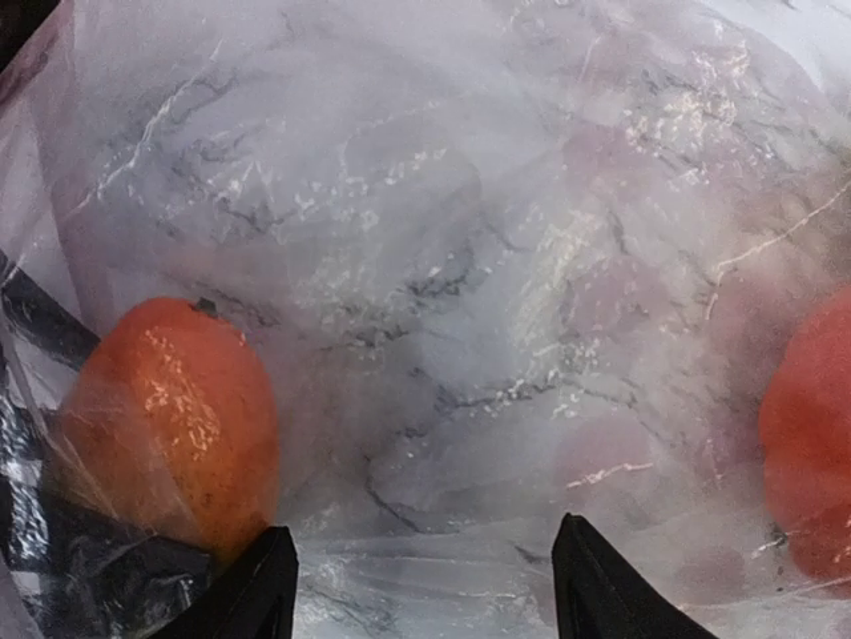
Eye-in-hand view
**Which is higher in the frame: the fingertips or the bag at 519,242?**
The bag at 519,242.

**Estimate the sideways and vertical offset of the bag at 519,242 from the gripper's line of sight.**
Right by 2.5 cm, then up by 5.3 cm.

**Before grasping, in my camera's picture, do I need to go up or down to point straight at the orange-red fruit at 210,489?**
Up.

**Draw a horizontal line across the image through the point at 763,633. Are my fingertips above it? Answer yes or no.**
Yes.

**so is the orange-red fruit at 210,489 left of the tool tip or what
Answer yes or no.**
Yes.

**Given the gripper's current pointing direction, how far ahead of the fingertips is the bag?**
Roughly 5.1 cm.

